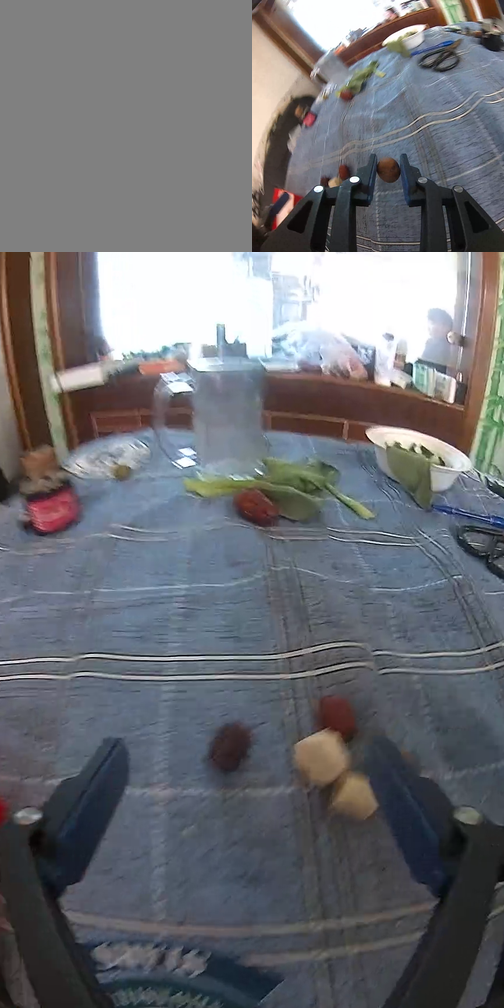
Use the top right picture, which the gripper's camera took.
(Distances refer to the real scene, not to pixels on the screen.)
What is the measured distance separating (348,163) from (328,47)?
1.371 m

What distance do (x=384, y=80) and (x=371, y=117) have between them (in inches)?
4.35

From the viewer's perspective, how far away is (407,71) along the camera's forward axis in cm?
24.0

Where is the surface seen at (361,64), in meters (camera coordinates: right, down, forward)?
(-0.073, -0.250, 0.442)

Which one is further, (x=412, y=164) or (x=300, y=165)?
(x=300, y=165)

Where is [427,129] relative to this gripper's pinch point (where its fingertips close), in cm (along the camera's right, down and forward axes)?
(5.2, -3.4, 1.6)

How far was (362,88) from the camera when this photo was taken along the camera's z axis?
1.045 ft

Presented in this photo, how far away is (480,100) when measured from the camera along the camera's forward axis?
11.3cm

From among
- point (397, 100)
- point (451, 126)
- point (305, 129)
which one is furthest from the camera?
point (305, 129)

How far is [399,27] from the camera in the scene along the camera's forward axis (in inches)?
22.20

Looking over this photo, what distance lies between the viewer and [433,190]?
0.062 m

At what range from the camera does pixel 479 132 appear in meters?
0.100

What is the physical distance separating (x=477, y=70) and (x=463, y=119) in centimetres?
11.3

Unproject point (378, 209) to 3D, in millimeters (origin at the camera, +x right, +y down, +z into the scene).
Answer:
(-2, 104, 123)

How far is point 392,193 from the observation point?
0.413 feet

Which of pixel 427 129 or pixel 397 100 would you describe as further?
pixel 397 100

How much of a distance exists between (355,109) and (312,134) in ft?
0.677

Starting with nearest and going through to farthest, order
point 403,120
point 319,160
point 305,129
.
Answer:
point 403,120
point 319,160
point 305,129

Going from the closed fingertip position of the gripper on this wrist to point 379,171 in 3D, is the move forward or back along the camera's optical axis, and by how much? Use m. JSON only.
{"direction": "back", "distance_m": 0.022}

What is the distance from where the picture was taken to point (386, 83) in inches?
10.24

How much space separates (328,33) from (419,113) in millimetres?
1317

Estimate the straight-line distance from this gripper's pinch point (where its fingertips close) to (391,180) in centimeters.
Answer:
2.7

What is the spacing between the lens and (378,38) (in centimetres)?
66.1

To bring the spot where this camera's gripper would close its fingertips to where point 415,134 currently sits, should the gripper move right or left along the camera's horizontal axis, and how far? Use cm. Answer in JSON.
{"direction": "right", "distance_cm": 3.8}

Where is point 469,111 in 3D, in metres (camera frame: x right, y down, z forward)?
(0.116, -0.020, 0.119)

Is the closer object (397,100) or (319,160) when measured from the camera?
(397,100)

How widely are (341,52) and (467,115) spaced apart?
3.325ft
